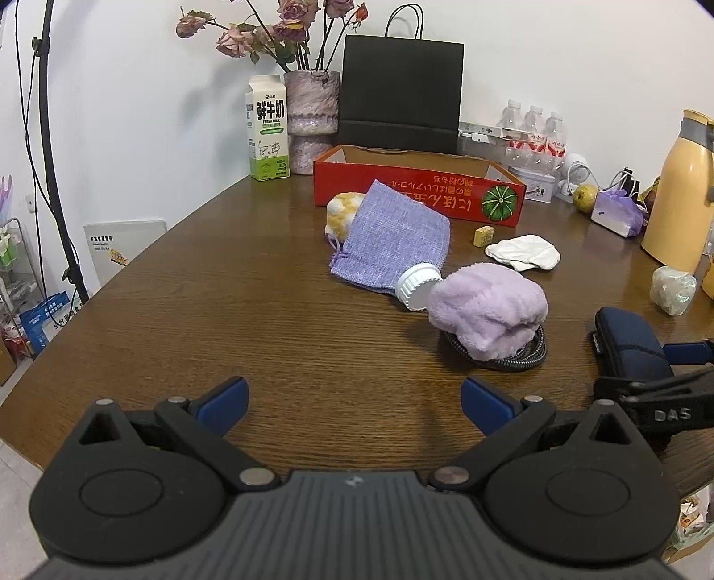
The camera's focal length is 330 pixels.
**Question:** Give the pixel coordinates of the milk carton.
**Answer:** (x=267, y=130)

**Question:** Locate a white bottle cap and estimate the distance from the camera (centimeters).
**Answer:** (x=417, y=286), 25.1 cm

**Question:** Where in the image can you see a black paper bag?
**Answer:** (x=400, y=94)

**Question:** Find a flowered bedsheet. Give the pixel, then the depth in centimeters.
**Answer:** Flowered bedsheet not visible

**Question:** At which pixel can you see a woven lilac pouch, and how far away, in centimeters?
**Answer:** (x=393, y=241), 31.0 cm

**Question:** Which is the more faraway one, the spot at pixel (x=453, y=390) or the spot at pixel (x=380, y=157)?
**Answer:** spot at pixel (x=380, y=157)

